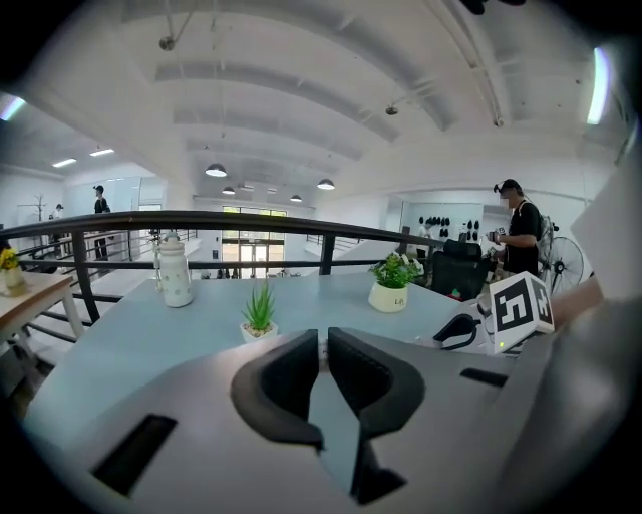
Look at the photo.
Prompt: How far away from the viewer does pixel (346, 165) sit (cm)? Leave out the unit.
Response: 478.1

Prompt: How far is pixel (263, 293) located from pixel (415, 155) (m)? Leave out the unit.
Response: 4.555

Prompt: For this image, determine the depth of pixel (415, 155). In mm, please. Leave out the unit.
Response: 3054

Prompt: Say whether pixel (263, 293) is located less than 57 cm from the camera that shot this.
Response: Yes

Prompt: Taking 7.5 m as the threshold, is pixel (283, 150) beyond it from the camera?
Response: No

